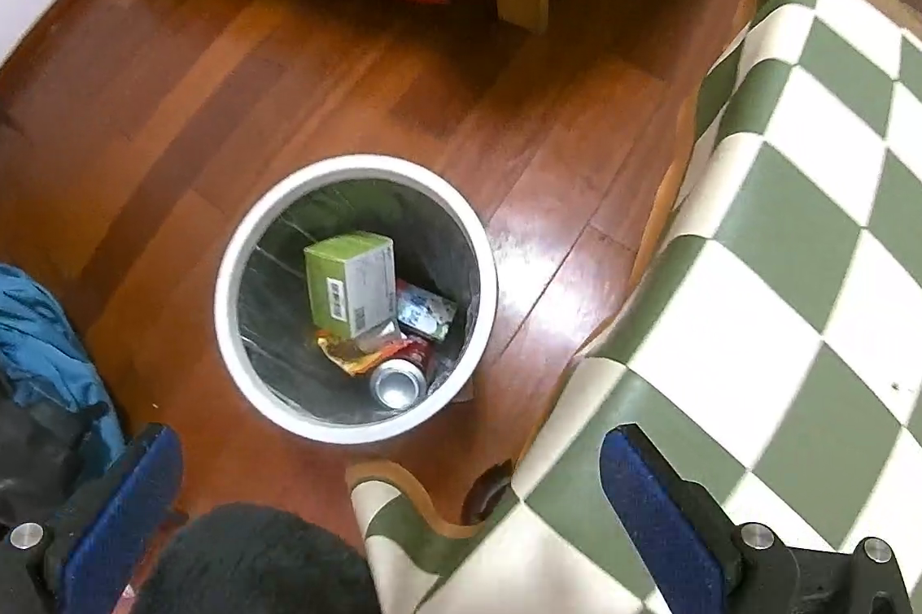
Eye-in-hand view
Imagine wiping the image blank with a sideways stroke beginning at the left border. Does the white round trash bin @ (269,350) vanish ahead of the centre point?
yes
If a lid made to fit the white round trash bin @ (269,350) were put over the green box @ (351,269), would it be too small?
no
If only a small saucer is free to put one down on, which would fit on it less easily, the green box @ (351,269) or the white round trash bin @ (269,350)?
the white round trash bin
